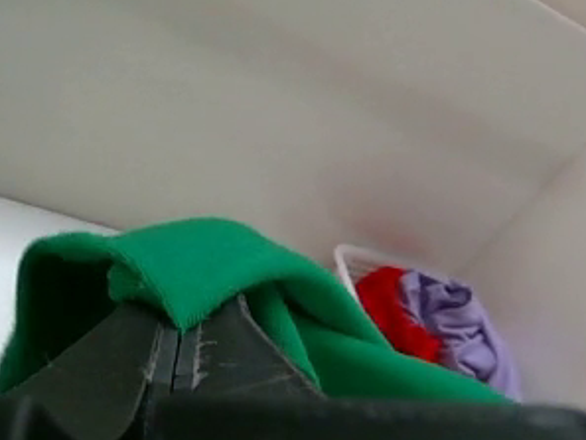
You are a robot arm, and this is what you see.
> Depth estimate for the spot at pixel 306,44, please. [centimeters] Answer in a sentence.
The spot at pixel 306,44 lies at roughly 91.8cm from the camera.
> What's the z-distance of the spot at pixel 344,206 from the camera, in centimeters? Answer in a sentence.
The camera sees the spot at pixel 344,206 at a depth of 113.4cm.
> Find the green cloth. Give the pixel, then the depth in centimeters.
198,263, 12.8cm
